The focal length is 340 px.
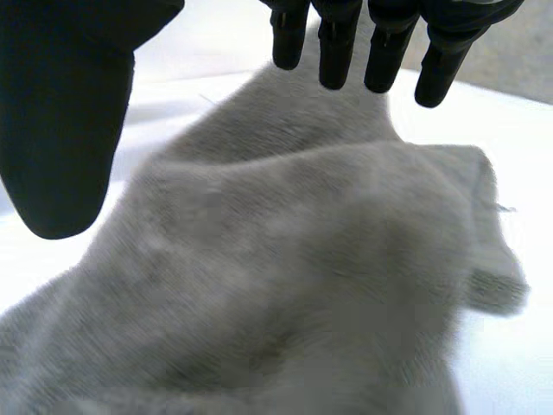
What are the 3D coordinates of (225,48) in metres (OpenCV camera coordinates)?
(-0.115, -0.377, 0.821)

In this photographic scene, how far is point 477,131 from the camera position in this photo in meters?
0.535

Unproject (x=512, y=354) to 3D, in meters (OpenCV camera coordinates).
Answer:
(0.163, 0.102, 0.230)

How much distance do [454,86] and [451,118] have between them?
0.157 m

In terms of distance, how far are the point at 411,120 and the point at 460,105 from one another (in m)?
0.117

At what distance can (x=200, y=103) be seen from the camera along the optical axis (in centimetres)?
61.7

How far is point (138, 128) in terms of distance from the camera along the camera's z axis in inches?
21.16

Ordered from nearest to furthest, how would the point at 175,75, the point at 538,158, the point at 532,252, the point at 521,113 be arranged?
the point at 532,252, the point at 538,158, the point at 521,113, the point at 175,75

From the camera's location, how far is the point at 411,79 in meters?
0.734

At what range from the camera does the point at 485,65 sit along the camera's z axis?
2.249 ft

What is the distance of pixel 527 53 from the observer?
0.622 metres

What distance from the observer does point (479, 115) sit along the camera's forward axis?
58.8cm

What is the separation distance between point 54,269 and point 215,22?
27.61 inches

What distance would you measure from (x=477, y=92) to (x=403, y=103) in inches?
6.33

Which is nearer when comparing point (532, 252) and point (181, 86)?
point (532, 252)

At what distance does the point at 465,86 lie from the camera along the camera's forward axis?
0.701 meters

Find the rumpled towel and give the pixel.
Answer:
(286, 285)
